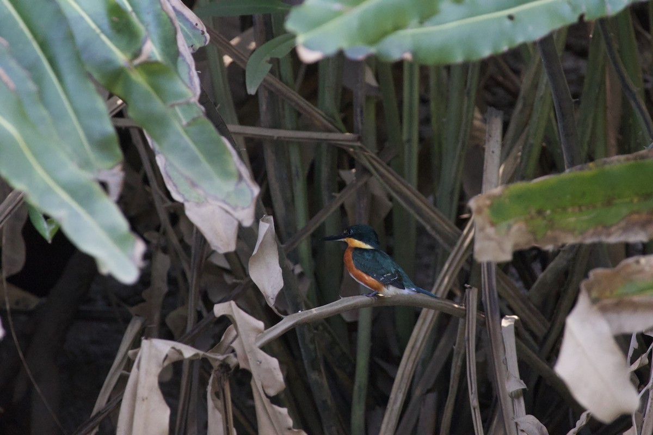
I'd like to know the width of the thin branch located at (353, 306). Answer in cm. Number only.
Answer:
1.2
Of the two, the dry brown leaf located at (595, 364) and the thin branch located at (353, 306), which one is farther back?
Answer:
thin branch
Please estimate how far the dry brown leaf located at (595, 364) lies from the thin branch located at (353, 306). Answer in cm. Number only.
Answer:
28.1
